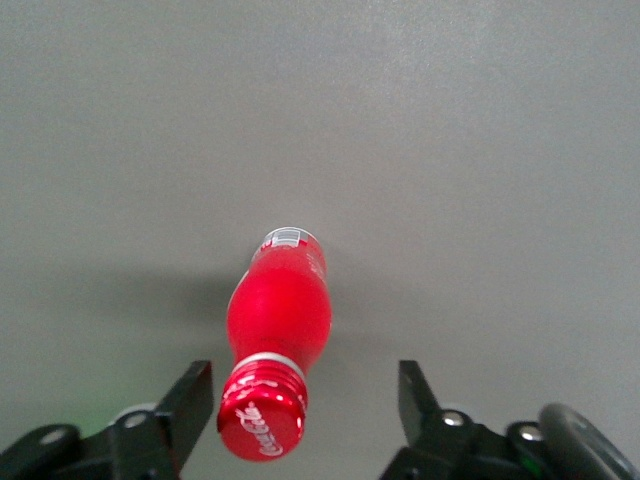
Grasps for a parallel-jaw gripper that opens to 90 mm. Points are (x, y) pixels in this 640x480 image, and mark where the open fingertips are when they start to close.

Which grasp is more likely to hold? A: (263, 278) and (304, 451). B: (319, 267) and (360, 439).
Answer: A

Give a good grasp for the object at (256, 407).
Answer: [[202, 346], [337, 357]]

